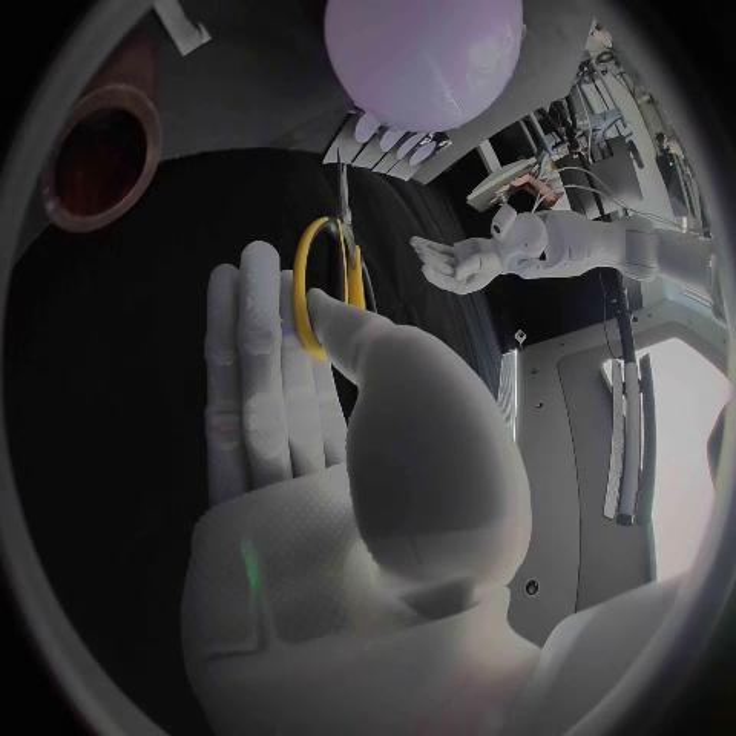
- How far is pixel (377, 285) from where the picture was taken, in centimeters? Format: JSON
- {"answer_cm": 90}
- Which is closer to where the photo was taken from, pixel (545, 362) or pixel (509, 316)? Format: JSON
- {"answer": "pixel (545, 362)"}
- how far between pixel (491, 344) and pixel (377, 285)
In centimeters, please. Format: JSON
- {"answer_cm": 206}
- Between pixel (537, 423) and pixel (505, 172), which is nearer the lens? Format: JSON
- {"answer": "pixel (505, 172)"}
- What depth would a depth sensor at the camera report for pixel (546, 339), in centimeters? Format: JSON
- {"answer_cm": 215}
